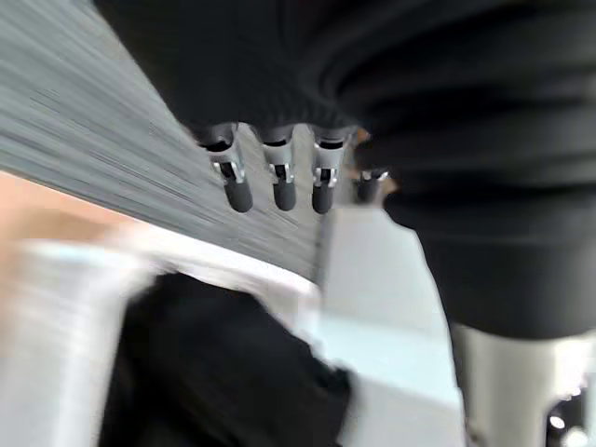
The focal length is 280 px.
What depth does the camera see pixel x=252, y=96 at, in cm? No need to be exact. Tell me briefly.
Pixel x=252, y=96 has a depth from the camera of 7 centimetres.
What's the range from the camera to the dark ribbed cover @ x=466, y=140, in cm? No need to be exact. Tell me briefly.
Seen from the camera, the dark ribbed cover @ x=466, y=140 lies at a depth of 5 centimetres.
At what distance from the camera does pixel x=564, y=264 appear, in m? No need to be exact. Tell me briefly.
Pixel x=564, y=264 is at a depth of 0.06 metres.
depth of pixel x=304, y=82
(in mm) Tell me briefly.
Relative to the camera, pixel x=304, y=82 sits at a depth of 66 millimetres.
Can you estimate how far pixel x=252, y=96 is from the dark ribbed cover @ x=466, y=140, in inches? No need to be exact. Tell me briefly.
The straight-line distance between the dark ribbed cover @ x=466, y=140 and pixel x=252, y=96 is 2 inches.
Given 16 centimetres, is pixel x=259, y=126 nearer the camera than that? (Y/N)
Y
